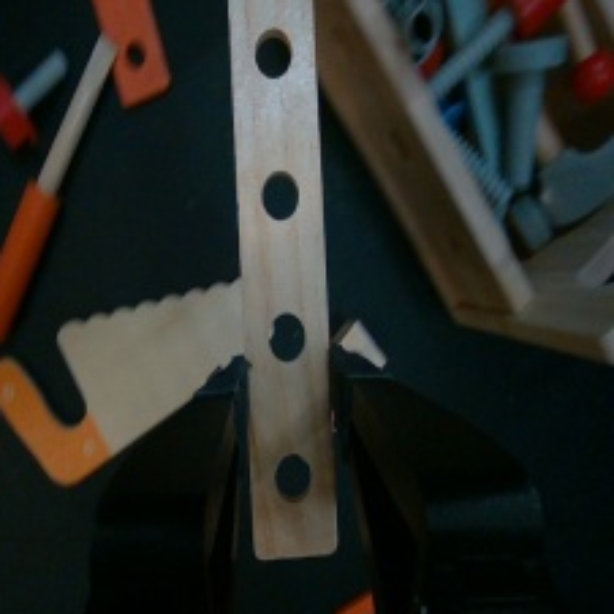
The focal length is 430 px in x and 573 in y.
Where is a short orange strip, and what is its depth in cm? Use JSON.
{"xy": [126, 31], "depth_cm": 25.8}
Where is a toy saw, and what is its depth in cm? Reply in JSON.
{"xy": [137, 357], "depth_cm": 27.3}
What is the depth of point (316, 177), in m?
0.136
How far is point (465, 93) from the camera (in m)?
0.231
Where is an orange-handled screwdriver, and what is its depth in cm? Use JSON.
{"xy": [39, 207], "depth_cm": 24.9}
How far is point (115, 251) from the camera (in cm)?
27.1
